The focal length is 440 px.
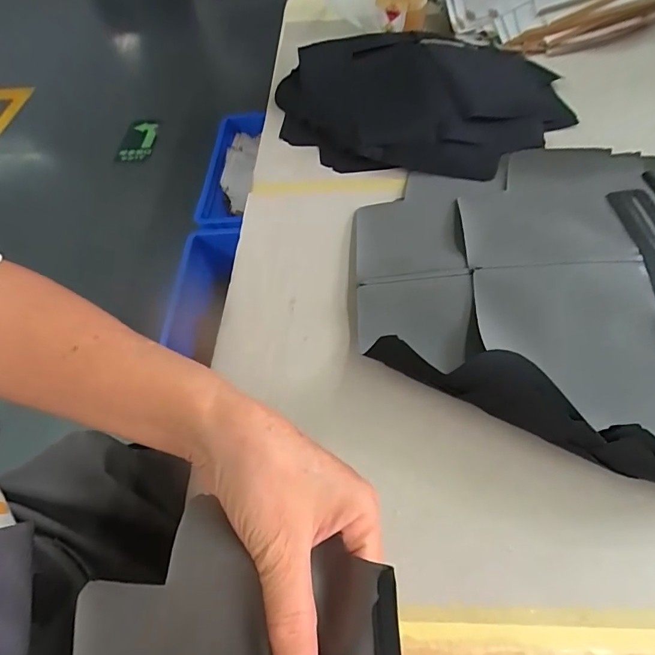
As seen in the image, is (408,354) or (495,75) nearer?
(408,354)

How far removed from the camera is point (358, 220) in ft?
1.33

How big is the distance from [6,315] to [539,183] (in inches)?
16.06

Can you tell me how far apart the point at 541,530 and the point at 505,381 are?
0.289ft

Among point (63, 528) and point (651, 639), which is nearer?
point (651, 639)

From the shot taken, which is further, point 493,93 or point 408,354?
point 493,93

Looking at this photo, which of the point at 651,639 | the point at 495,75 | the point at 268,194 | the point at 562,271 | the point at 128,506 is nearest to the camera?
the point at 651,639

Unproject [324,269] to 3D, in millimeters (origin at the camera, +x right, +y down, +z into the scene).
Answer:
(-3, -49, 370)

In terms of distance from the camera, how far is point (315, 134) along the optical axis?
1.511ft

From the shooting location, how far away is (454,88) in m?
0.47

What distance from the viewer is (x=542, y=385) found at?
0.26 m

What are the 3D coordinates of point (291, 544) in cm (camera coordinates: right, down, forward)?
(-1.6, 9.6, 19.6)

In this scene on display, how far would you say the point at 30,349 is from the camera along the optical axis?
0.24 meters

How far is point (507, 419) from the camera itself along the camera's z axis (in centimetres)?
27.8

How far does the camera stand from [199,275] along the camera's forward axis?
4.124 feet

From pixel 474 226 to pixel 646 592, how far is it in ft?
0.87

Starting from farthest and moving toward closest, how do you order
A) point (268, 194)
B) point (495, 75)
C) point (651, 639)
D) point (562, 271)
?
point (495, 75) → point (268, 194) → point (562, 271) → point (651, 639)

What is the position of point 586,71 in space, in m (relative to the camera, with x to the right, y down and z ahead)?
(0.302, -0.298, 0.515)

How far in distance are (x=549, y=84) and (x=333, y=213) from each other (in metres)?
0.30

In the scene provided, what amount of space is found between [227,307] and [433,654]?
262 mm

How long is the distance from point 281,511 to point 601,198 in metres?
0.36

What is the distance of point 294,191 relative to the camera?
43.5 centimetres

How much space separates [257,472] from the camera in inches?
7.92
